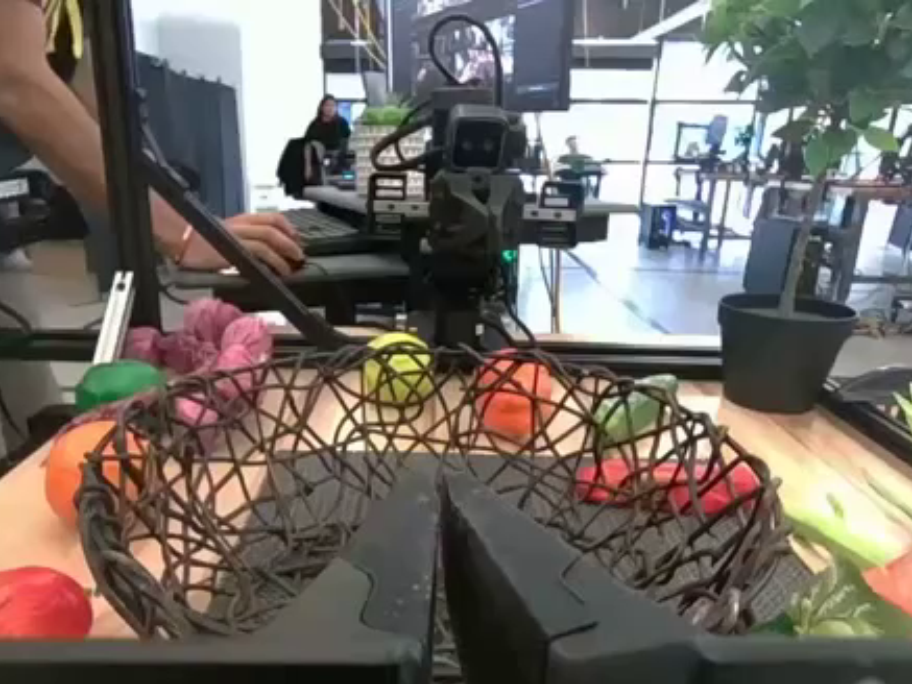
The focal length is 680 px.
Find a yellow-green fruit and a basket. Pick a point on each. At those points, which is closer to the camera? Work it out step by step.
Yellow-green fruit: at (399, 382), depth ~ 64.2 cm
Basket: at (274, 445), depth ~ 45.8 cm
Compare the depths: 45.8 < 64.2
Closer: basket
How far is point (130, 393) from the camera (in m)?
0.593
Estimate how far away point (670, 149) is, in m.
5.454
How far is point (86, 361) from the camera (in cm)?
81.0
